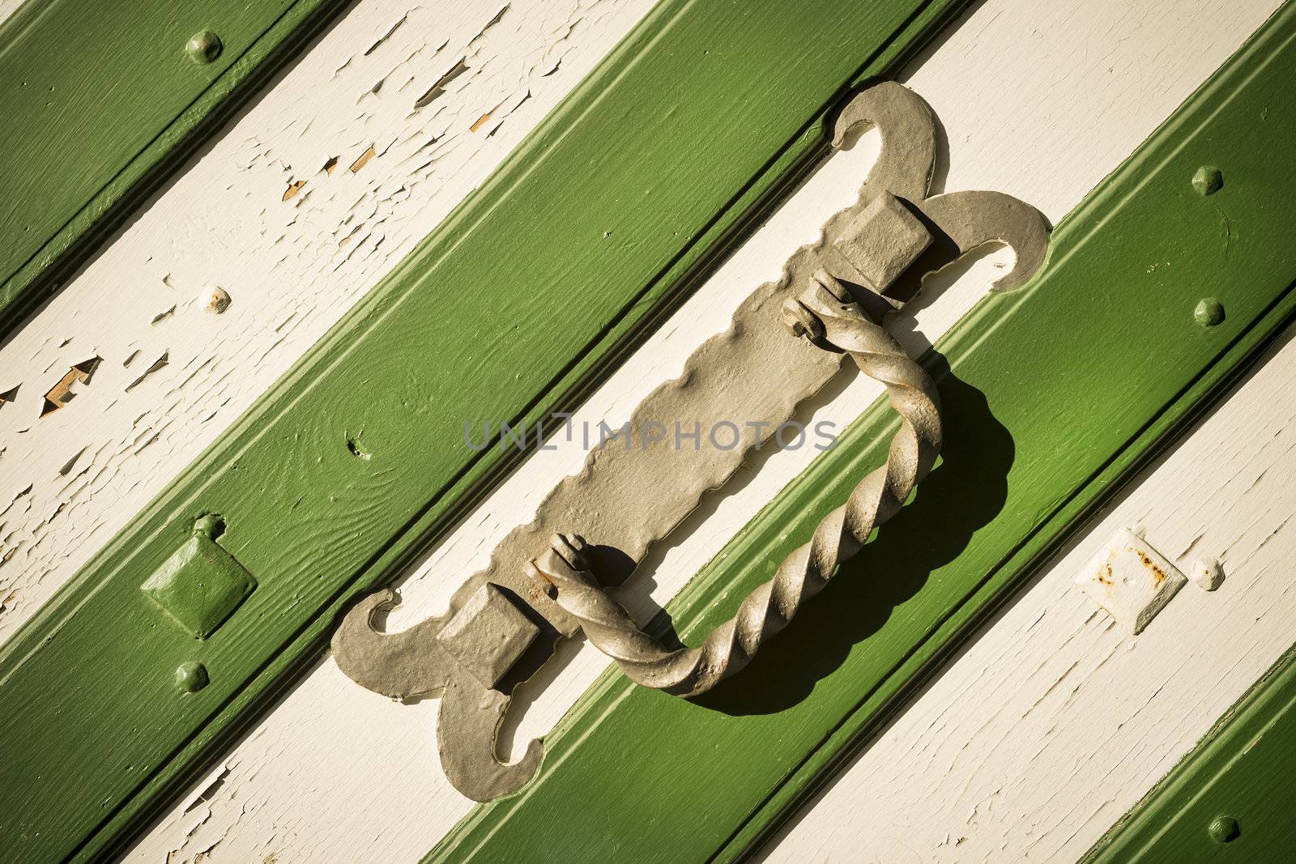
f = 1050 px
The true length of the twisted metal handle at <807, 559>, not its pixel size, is 13.5 cm.
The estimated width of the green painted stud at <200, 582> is 4.0 cm.
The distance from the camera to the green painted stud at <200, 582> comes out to 35.9 cm.
